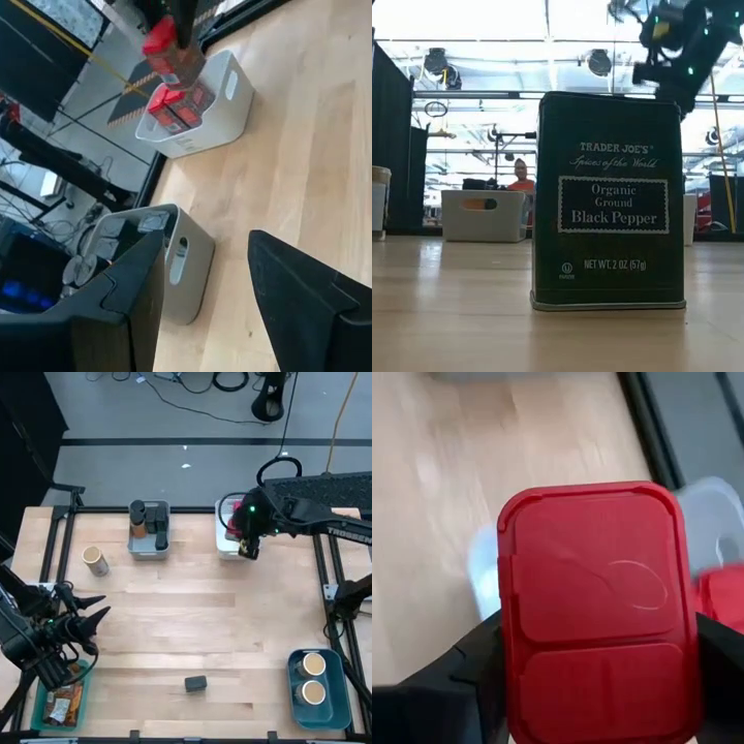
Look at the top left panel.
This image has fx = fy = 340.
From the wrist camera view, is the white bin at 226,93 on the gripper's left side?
No
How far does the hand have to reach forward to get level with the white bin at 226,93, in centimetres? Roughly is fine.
44 centimetres in the pointing direction.
